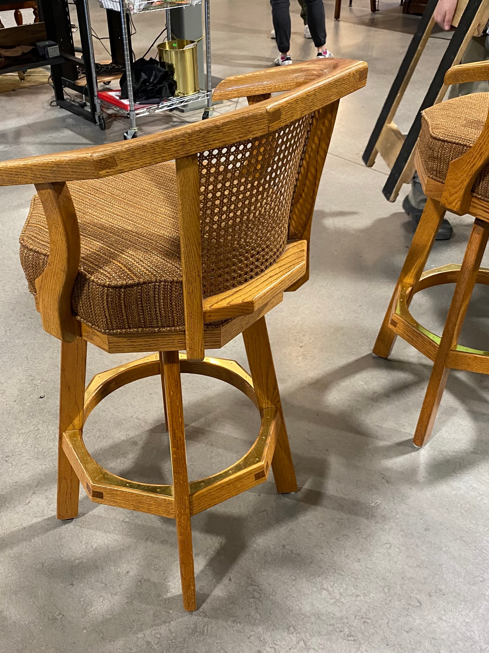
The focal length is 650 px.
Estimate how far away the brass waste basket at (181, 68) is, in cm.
397.1
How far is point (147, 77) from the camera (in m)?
3.922
